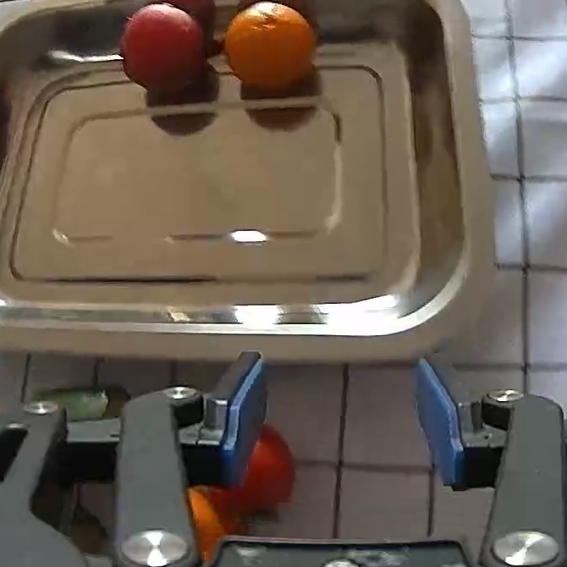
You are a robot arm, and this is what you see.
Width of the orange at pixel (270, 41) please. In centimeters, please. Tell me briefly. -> Maybe 4 centimeters.
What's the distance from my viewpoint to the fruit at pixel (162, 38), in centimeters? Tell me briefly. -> It's roughly 28 centimeters from the lens.
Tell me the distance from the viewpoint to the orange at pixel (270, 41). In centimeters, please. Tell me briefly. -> It's 28 centimeters away.
